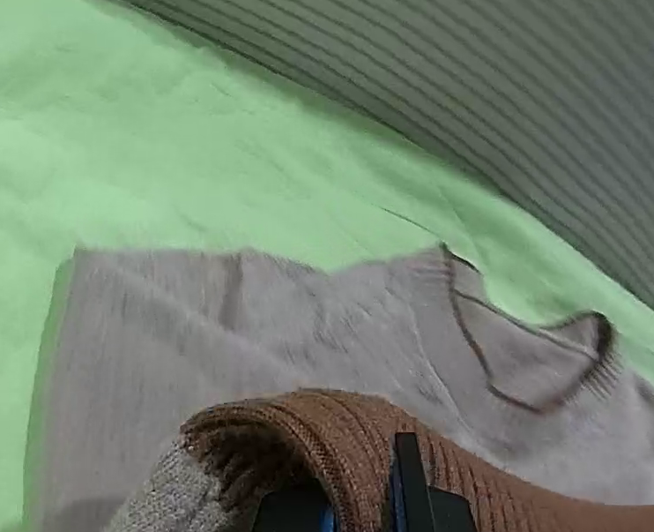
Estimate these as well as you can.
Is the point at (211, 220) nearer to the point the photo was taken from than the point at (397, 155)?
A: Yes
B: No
A
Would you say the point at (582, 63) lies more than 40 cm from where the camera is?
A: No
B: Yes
A
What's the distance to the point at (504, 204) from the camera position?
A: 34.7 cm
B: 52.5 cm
A
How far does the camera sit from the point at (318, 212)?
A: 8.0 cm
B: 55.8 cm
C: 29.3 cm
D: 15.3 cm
C
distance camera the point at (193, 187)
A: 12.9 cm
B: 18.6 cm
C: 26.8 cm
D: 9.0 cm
C
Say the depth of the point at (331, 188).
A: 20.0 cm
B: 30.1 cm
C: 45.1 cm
B
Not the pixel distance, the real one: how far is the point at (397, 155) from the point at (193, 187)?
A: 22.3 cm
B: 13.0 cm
B
